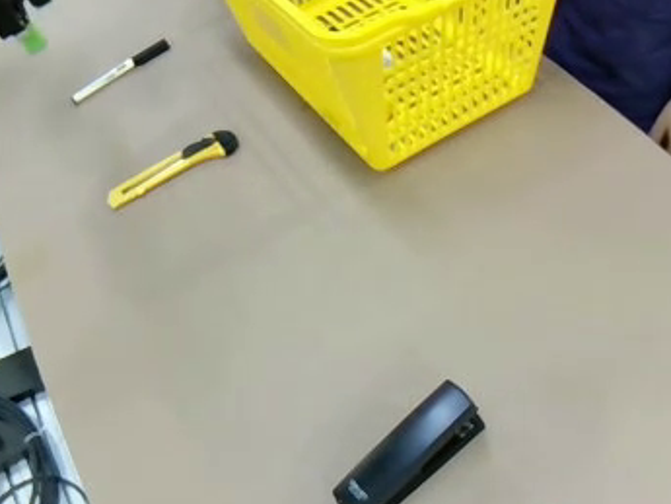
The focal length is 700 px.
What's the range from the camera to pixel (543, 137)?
0.651 metres
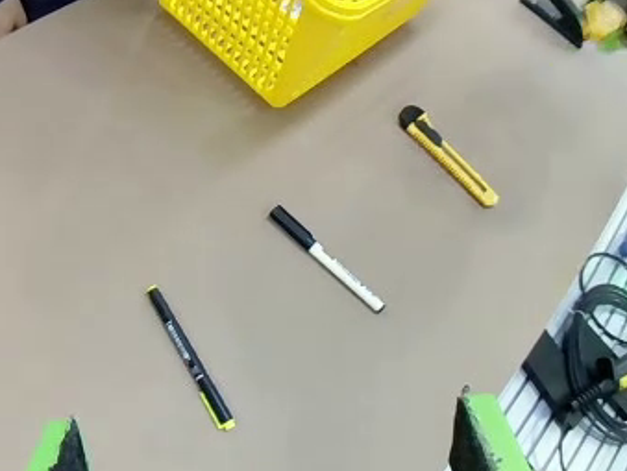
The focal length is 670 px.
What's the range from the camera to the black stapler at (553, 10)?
0.942 metres
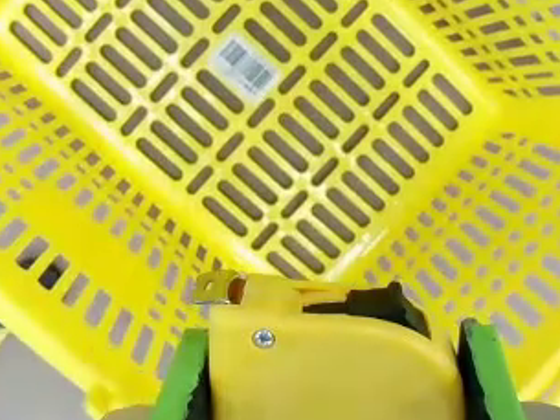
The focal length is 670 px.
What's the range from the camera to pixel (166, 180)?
0.404 metres
